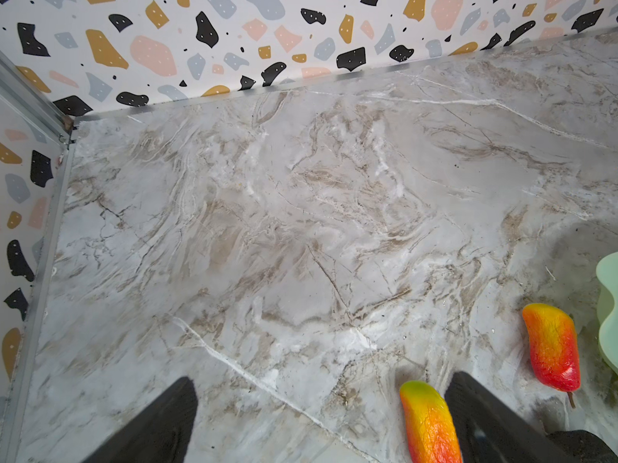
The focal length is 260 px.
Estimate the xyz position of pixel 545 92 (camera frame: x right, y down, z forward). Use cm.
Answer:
(41.4, -22.8, 44.0)

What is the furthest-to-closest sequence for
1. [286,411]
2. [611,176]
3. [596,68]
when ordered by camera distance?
[596,68]
[611,176]
[286,411]

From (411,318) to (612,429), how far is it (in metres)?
0.217

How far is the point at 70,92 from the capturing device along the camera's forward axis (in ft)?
1.503

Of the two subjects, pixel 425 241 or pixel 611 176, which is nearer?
pixel 425 241

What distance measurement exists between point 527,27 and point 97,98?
81.5cm

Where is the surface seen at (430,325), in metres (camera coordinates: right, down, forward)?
(0.142, 0.103, 0.291)

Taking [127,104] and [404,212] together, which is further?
[127,104]

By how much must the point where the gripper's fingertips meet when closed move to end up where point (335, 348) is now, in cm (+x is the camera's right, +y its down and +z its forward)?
(2.6, 7.0, 19.6)

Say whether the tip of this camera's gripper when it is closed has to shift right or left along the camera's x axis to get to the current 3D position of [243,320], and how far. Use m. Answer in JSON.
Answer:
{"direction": "left", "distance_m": 0.080}

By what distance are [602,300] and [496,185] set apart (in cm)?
17.7

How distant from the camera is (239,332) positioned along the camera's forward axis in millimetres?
301

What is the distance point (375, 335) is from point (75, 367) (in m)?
0.337

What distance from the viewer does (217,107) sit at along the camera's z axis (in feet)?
1.513

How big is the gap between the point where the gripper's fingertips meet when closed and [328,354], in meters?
0.209

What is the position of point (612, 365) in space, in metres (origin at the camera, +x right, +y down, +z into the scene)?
(0.271, 0.112, 0.212)

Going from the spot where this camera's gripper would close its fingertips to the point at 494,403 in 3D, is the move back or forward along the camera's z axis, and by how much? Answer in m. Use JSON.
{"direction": "back", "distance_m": 0.020}

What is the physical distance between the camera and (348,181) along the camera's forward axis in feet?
1.257

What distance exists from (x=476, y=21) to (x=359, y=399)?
24.83 inches

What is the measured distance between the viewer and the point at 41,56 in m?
0.412

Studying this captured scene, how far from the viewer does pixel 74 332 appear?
31.3 cm

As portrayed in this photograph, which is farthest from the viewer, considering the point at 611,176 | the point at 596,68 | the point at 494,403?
the point at 596,68

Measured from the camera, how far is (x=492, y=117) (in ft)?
1.382

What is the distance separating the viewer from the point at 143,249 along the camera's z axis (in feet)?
1.163

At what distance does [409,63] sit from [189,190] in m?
0.469

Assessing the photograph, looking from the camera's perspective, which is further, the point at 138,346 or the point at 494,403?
the point at 138,346

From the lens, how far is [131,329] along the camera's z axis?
311 millimetres
